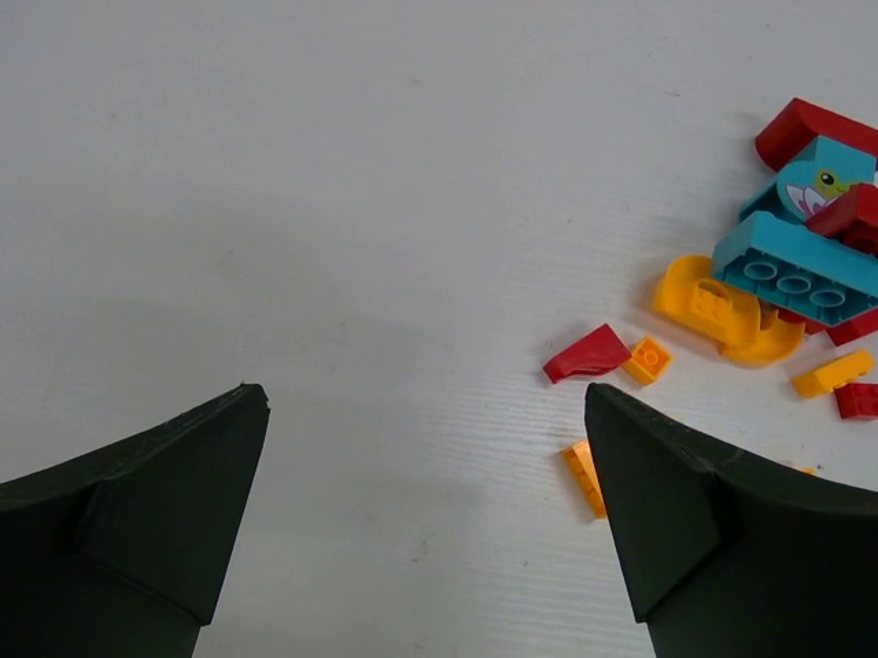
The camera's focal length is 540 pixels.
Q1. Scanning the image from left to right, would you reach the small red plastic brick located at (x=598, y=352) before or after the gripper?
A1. after

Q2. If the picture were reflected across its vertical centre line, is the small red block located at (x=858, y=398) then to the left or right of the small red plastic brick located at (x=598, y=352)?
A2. left

